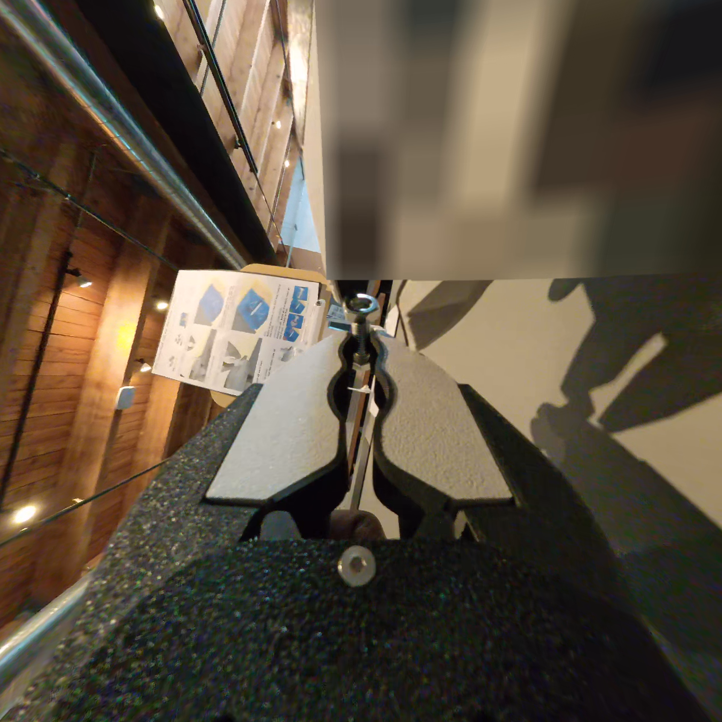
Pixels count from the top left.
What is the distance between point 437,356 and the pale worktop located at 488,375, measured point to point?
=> ~0.11 metres
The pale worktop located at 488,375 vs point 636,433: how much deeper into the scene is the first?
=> ~0.10 metres
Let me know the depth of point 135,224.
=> ~3.34 metres
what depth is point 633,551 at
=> ~0.09 metres
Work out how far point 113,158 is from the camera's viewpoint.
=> ~2.95 metres
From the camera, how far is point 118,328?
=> ~3.24 metres
